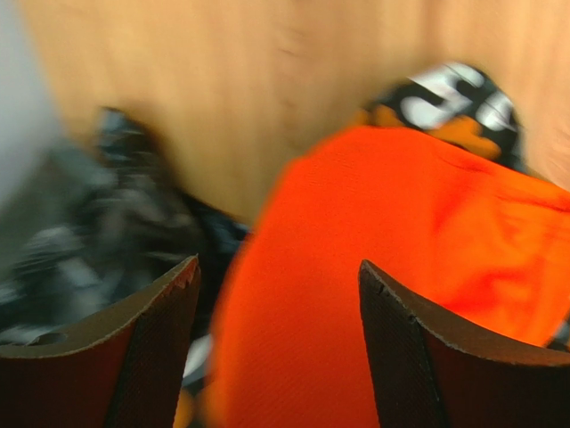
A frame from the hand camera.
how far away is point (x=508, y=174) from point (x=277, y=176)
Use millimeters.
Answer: 193 mm
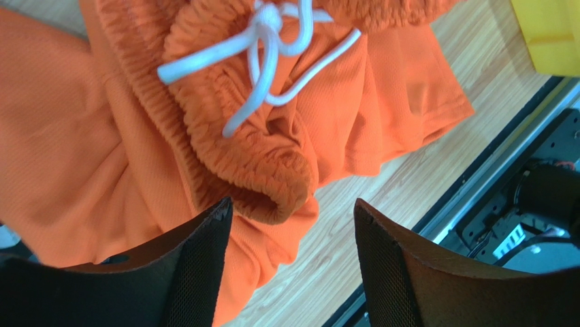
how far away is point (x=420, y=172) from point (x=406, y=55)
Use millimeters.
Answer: 114 mm
